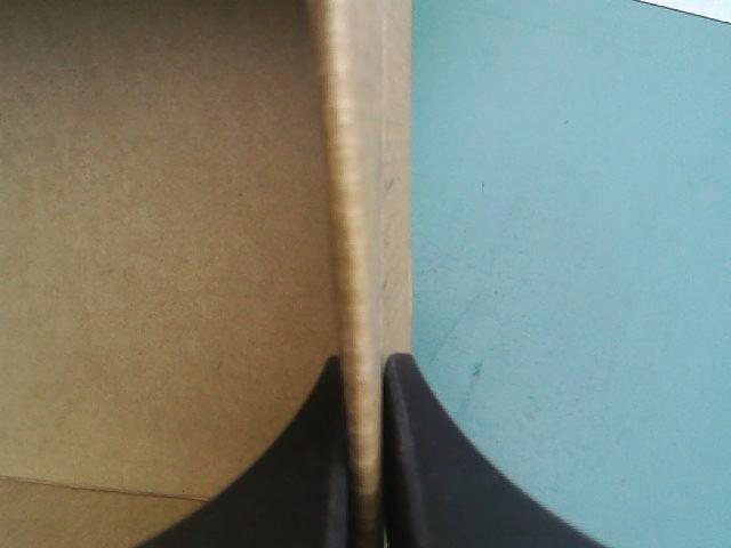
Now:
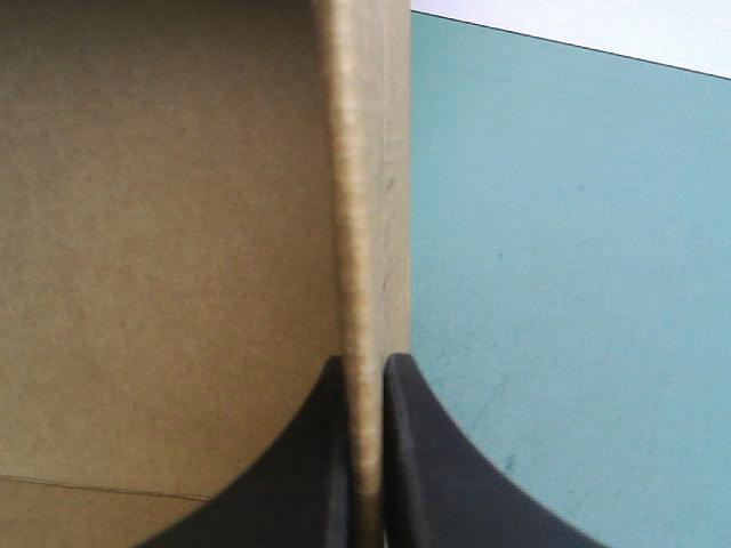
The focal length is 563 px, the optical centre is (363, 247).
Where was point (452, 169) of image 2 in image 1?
[443, 101]
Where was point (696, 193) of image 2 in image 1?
[678, 130]
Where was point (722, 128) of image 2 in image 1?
[711, 68]
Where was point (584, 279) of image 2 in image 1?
[561, 207]
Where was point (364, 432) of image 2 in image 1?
moved
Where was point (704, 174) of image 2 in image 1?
[688, 111]
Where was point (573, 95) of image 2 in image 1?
[567, 32]
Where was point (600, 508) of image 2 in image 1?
[557, 413]
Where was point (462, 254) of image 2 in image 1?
[446, 181]
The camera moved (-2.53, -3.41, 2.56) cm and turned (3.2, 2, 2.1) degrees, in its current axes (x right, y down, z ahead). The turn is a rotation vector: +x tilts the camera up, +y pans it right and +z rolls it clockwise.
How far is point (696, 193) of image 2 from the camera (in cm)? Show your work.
Match in image 1: (678, 130)
Lens distortion: small
Without the rotation = (678, 130) rotated by (-3.2, -2, -2.1) degrees = (646, 154)
Disparity in x = 646 − 696 = -50 px
Pixels from centre = 646 − 363 = 283 px
Depth = (focal length × move right − pixels from centre × move ahead) / disparity = (563 × (-2.53) − 283 × 2.56) / (-50) = (-1424.39 − 724.48) / (-50) = -2148.87 / (-50) = 43.0 cm
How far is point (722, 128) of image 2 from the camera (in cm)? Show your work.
Match in image 1: (711, 68)
Lens distortion: small
Without the rotation = (711, 68) rotated by (-3.2, -2, -2.1) degrees = (673, 94)
Disparity in x = 673 − 722 = -49 px
Pixels from centre = 673 − 363 = 310 px
Depth = (focal length × move right − pixels from centre × move ahead) / disparity = (563 × (-2.53) − 310 × 2.56) / (-49) = (-1424.39 − 793.6) / (-49) = -2217.99 / (-49) = 45.3 cm
